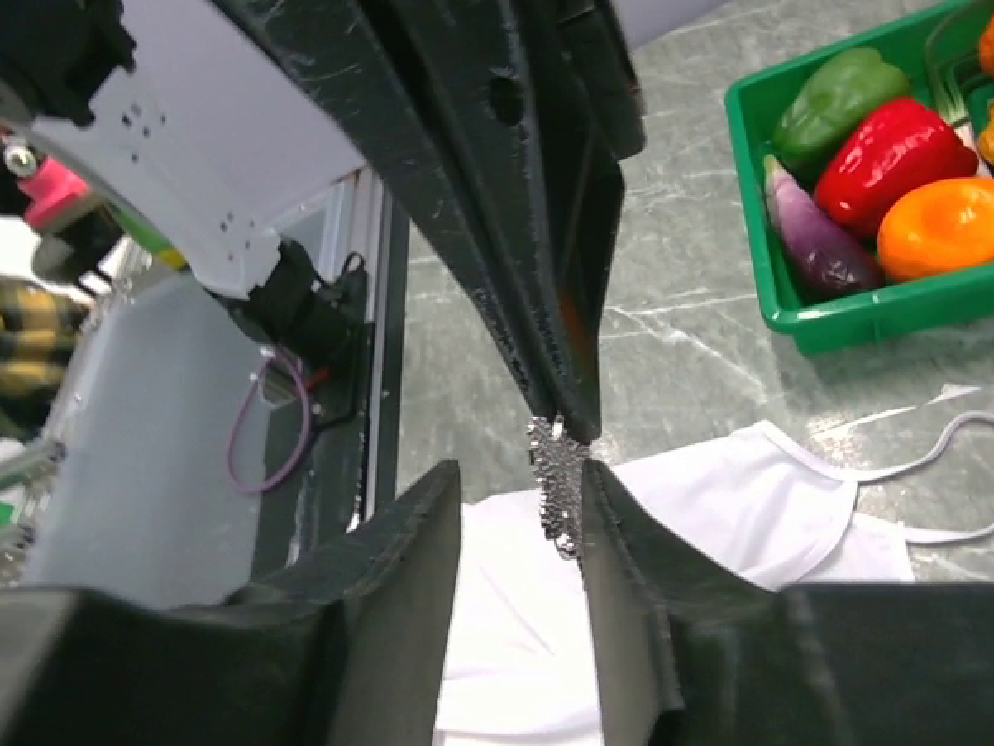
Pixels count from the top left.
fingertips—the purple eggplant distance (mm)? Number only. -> 348
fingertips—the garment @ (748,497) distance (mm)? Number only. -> 300
